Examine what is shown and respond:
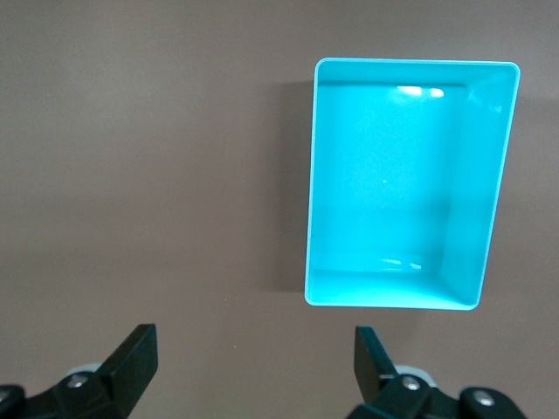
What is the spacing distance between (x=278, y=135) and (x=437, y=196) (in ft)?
0.87

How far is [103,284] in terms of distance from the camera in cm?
58.1

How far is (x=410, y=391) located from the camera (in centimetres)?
10.0

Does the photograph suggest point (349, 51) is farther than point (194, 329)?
No

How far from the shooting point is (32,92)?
0.51 m

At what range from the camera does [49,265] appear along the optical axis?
576 mm

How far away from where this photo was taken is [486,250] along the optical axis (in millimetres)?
438

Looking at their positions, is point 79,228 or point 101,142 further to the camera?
point 79,228

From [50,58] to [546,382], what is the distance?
0.98m

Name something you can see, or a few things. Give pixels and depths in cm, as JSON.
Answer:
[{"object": "bin", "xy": [477, 175], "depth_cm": 46.1}]

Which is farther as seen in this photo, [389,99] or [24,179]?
[24,179]

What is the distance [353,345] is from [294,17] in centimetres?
53.7

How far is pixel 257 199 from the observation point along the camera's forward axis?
53.9cm

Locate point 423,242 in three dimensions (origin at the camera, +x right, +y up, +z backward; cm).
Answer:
(22.9, -5.1, -54.6)

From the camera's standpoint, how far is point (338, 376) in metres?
0.61

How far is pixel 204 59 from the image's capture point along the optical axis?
19.41 inches

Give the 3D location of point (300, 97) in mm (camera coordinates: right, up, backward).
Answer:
(28, 169, -501)

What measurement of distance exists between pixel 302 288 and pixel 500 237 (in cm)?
33.2
